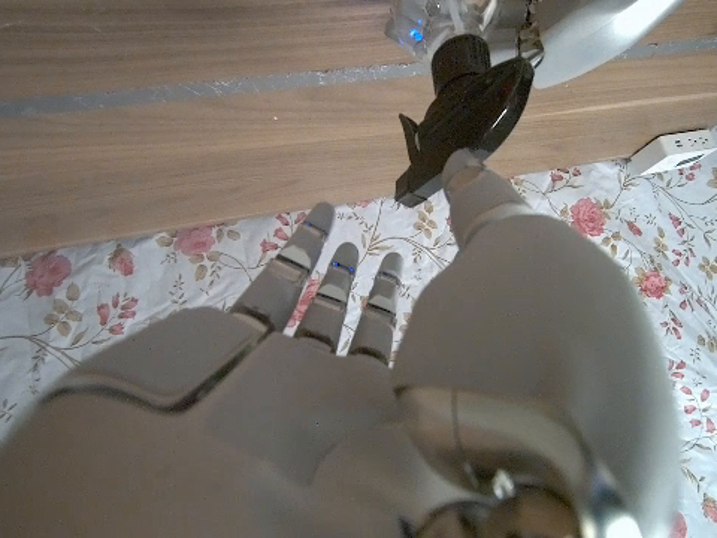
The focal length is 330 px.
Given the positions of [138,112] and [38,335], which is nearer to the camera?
[138,112]

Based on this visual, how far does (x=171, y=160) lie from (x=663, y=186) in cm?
94.0

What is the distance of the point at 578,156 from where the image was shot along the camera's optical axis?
0.625 m

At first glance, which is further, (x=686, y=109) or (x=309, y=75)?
(x=686, y=109)

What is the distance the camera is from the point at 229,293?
57.1 cm

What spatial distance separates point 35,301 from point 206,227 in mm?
249

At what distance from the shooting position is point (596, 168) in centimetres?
67.1

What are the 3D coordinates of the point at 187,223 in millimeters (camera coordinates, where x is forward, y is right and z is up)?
(558, -263, 65)

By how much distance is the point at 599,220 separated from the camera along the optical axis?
641 millimetres

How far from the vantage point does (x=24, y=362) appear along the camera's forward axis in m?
0.524

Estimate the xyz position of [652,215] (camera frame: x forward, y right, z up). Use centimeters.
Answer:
(65.8, 64.3, 10.8)

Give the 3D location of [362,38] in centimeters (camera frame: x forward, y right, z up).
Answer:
(32.0, 0.5, 20.0)

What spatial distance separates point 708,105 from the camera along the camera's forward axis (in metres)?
0.551

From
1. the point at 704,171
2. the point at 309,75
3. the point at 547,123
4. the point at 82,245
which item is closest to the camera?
the point at 309,75

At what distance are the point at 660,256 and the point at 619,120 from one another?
0.984ft

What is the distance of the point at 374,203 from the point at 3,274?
0.562 meters

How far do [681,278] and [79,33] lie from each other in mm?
972

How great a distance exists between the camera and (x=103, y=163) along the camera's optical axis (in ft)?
1.339

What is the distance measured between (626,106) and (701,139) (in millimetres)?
296

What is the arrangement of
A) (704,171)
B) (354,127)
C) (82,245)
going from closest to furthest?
(354,127) < (82,245) < (704,171)

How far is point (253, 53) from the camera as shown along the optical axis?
1.041 feet

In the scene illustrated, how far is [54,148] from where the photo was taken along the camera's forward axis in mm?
376

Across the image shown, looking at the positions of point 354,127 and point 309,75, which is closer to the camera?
point 309,75
